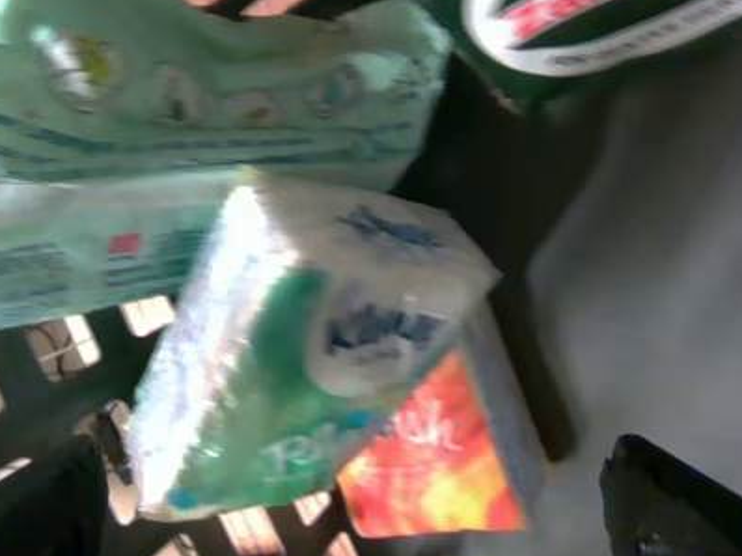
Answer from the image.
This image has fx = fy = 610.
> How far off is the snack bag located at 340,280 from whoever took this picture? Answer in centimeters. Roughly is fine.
10 centimeters
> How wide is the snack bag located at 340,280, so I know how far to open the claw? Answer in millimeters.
47 millimeters
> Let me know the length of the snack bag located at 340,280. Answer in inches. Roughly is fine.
3 inches
